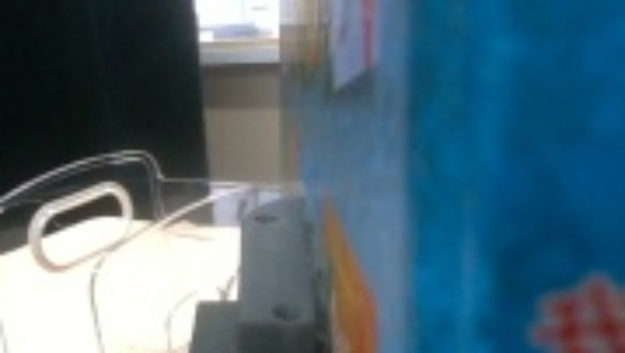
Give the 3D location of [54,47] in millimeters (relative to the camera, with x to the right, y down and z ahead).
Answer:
(-577, -287, 1671)

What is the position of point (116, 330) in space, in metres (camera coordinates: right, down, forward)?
(-0.106, 0.083, 0.401)

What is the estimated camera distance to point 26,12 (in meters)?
1.644

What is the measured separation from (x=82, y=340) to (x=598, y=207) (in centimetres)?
43.9

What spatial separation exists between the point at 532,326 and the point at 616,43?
15mm

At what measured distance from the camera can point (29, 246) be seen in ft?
1.354

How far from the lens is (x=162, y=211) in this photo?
1.583ft

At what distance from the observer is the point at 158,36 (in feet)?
5.224

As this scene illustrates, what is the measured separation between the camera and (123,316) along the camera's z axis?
0.402 metres

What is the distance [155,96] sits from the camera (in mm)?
1618

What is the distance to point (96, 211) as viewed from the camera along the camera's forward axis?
0.453 meters

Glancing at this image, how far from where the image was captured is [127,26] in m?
1.585

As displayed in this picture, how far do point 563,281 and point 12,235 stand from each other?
40.4 centimetres

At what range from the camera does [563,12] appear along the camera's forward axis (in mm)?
37

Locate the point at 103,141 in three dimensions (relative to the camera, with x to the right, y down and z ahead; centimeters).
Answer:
(-44.3, -7.3, 158.2)
